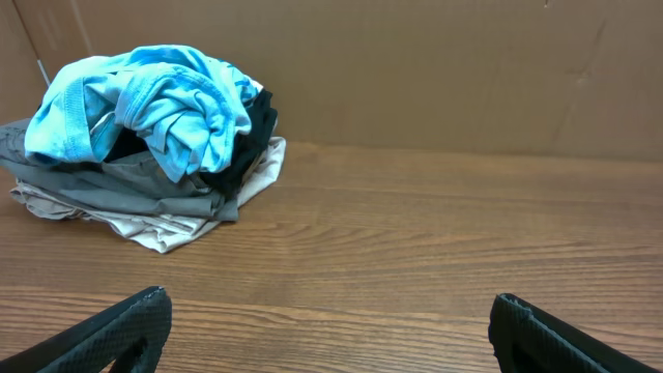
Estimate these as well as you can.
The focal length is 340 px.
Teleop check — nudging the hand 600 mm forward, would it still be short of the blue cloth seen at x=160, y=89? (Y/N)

N

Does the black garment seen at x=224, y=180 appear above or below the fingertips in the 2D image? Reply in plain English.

The black garment seen at x=224, y=180 appears above the fingertips in the 2D image.

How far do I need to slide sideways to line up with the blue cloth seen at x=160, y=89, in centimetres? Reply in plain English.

Taken left-right from the claw, the blue cloth seen at x=160, y=89 is located 16.6 cm left.

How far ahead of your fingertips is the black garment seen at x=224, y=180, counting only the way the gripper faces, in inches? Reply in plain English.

The remaining forward travel before the fingers are even with the black garment seen at x=224, y=180 is 10.3 in.

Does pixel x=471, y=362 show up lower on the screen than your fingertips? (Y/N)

Y.

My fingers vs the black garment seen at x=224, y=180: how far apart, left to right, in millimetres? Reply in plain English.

The lateral move that lines the hand up with the black garment seen at x=224, y=180 is 118 mm left.

